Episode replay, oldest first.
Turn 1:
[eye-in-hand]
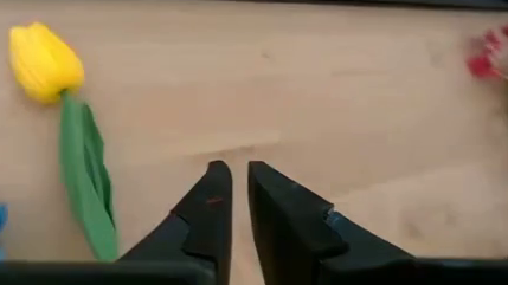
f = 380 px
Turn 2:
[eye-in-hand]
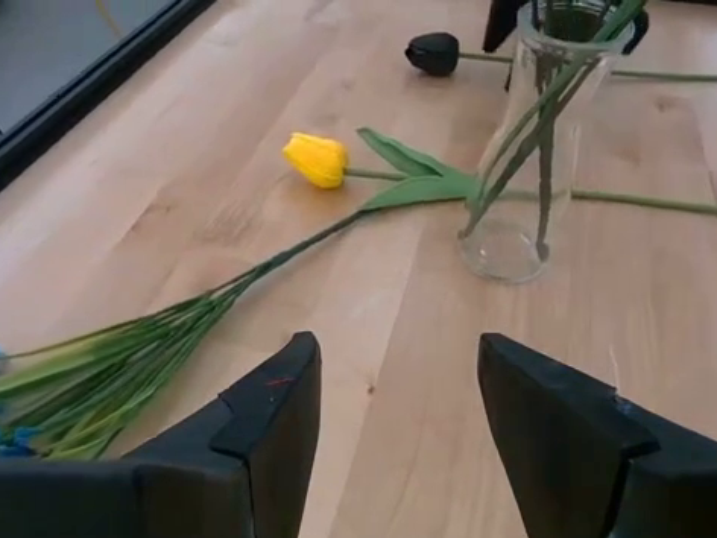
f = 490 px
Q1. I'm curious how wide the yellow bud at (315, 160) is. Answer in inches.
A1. 1.8

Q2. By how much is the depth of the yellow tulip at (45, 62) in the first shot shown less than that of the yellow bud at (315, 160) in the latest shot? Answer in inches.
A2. 4.9

